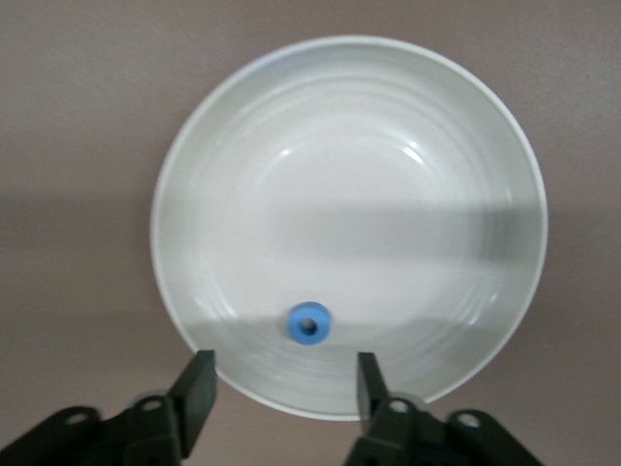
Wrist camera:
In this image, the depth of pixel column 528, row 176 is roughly 18.2 cm.
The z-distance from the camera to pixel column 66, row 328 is 22.5 cm.
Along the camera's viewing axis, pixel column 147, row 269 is 21.7 cm out.
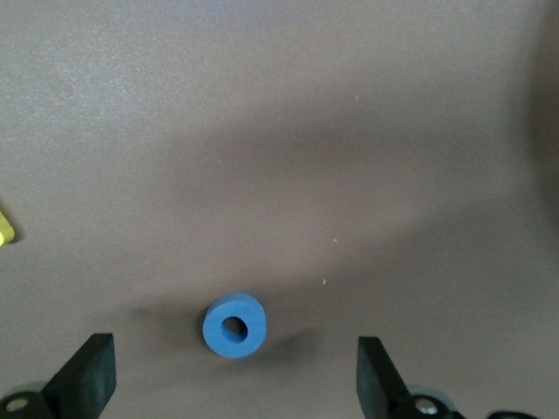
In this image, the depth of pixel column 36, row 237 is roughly 16.0 cm.
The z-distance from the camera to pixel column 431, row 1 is 14.9 cm.
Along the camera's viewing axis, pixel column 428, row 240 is 16.9 cm out.
